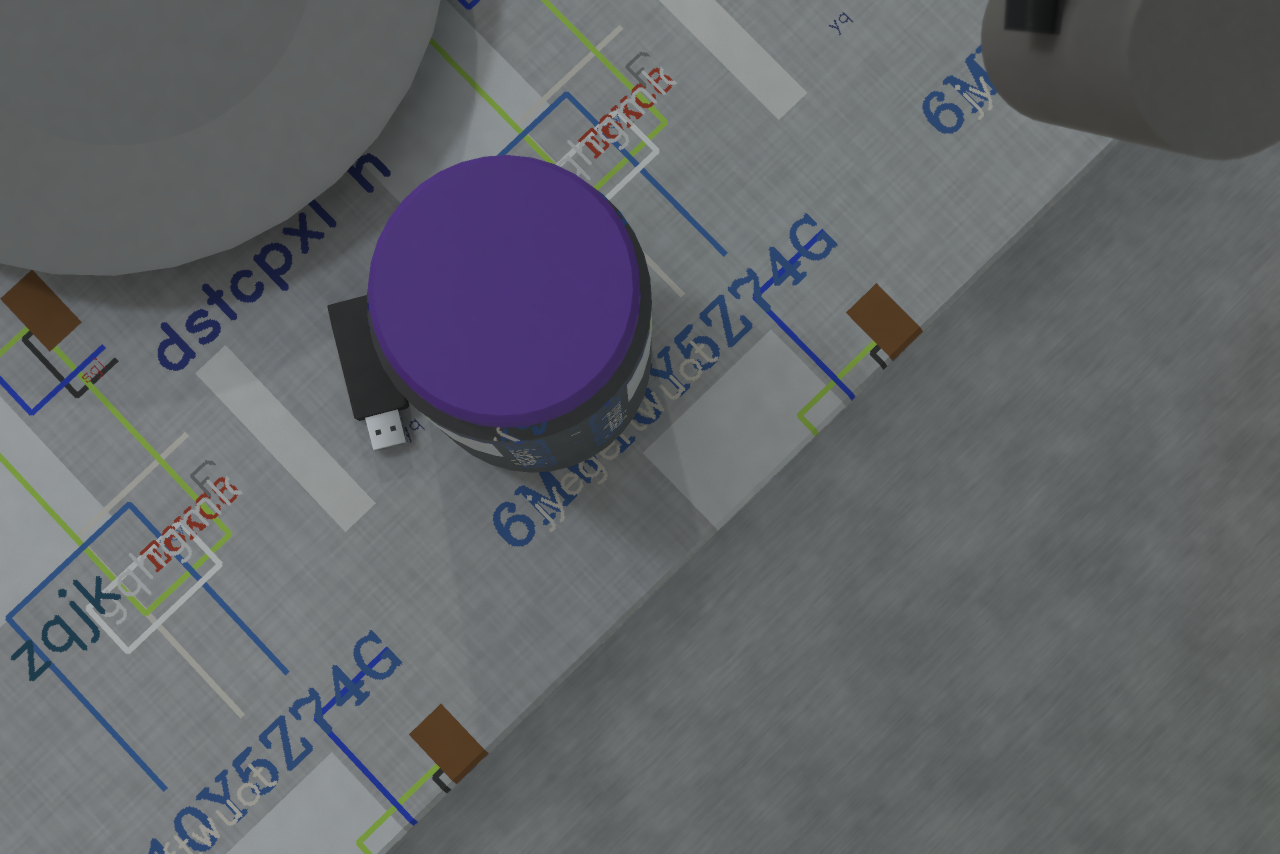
What's the spatial distance between the spot at pixel (123, 688) and the jar at (514, 311)?
Answer: 0.22 meters
Estimate how far from the lens the jar at (514, 311) is.
Answer: 0.47 meters
distance camera the spot at pixel (516, 151)
Answer: 0.62 meters
From the camera, how far is the plug at (367, 375)?
Answer: 0.60 meters
is the spot at pixel (497, 287) nearer to camera compared to the spot at pixel (123, 688)
Return a boolean.
Answer: true
Estimate the camera's range to the spot at pixel (1051, 138).
Answer: 0.61 meters
